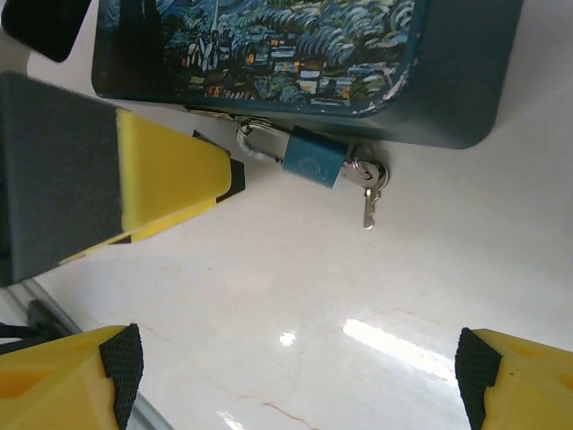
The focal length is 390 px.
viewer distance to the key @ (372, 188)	173 millimeters
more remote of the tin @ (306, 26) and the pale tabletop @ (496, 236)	the pale tabletop
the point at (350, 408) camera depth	182 millimeters
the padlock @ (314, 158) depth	173 millimeters
